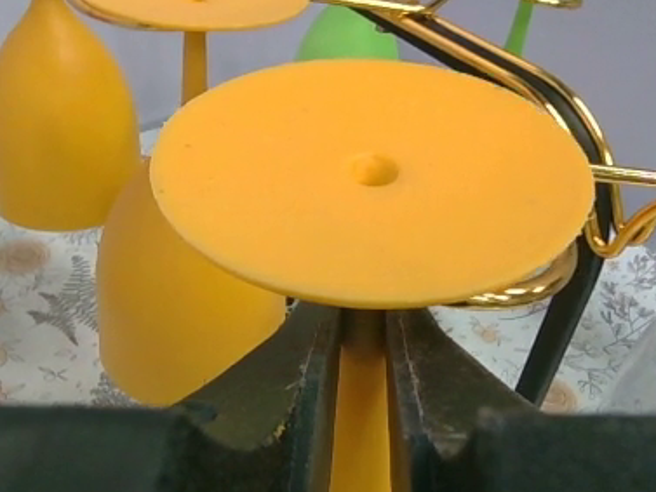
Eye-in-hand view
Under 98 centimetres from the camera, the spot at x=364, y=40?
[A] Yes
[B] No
[A]
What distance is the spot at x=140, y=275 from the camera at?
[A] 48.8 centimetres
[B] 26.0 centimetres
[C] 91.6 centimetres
[B]
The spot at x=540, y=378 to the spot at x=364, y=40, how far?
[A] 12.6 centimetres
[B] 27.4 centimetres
[B]
